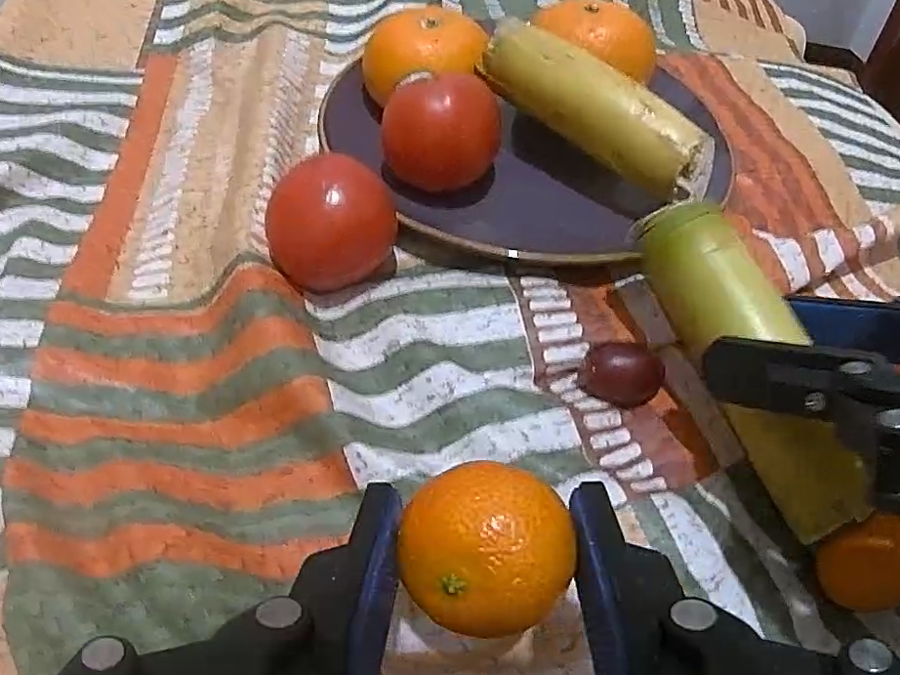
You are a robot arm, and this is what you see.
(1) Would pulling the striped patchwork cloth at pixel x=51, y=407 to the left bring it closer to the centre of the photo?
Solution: no
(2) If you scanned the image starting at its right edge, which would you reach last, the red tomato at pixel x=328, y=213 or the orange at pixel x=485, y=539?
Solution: the red tomato
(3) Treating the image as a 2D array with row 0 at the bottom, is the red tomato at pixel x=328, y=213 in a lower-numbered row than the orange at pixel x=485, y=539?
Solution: no
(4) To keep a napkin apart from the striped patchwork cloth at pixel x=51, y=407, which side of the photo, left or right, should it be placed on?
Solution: right
